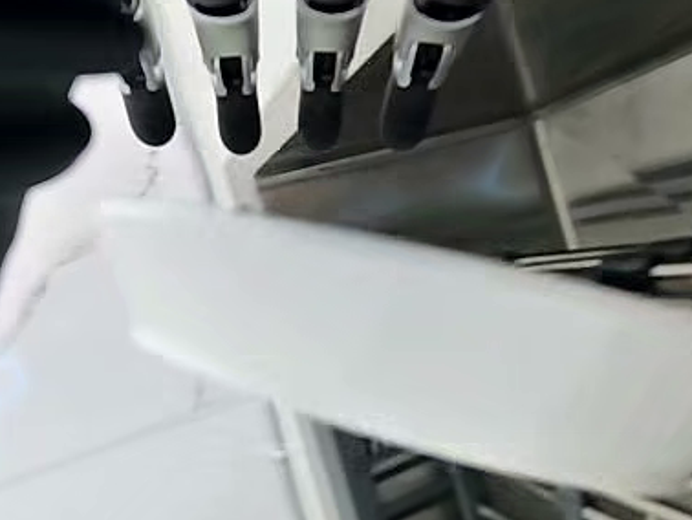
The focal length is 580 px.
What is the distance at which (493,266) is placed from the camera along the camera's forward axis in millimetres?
88

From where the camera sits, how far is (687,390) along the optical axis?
0.308 feet

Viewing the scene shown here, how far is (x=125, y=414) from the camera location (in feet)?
1.418

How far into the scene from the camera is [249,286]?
99 mm

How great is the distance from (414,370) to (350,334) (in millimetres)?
12

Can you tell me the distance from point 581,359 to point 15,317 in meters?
0.418

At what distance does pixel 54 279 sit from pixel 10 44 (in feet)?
1.350

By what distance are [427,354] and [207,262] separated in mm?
40

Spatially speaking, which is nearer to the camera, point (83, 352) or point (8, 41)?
point (8, 41)

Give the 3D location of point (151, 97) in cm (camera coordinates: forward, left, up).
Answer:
(14.5, 5.1, 4.3)

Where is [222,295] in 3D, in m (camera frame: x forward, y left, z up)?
(0.102, 0.022, -0.007)

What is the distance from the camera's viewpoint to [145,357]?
17.42 inches

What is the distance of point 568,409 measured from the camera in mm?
94

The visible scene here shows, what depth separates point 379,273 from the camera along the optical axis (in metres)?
0.091

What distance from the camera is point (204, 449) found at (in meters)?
0.457

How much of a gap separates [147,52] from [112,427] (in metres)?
0.380

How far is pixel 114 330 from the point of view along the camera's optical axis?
433 mm

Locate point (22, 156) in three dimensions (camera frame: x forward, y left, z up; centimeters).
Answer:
(5.9, 3.6, 1.1)

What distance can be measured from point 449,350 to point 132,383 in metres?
0.397

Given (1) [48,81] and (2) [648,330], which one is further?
(2) [648,330]

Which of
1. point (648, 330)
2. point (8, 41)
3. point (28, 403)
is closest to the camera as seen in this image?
point (8, 41)

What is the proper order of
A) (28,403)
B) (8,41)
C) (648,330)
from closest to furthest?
1. (8,41)
2. (648,330)
3. (28,403)

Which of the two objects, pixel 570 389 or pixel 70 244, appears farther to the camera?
pixel 70 244
